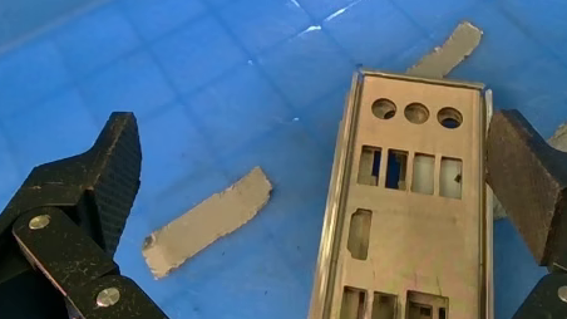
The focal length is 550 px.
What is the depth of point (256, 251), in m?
0.183
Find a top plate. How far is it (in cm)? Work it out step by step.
Pixel: (412, 211)
Endpoints: (326, 209), (490, 215)
Apparent size = √((490 - 326)² + (215 - 209)²) = 164 px
True size ≈ 5.0 cm
Distance = focal length · true size / apparent size = 550 · 5.0 / 164 = 16.8 cm
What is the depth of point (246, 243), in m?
0.185
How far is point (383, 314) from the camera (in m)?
0.157
